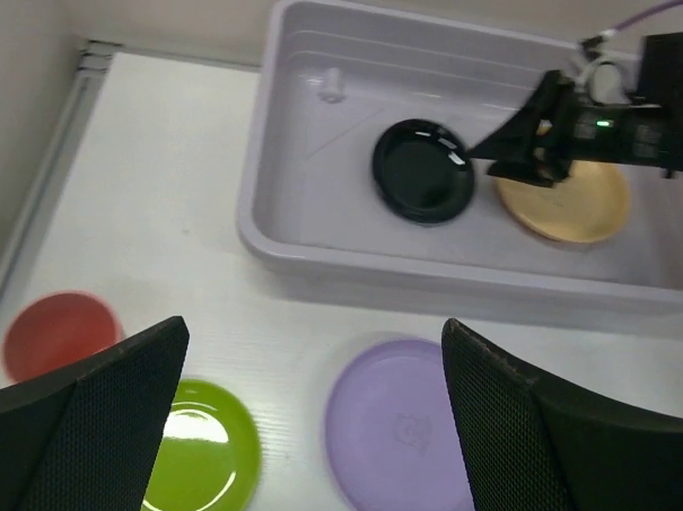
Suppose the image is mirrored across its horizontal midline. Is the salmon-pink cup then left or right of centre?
Left
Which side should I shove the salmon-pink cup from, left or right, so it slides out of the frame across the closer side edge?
Right
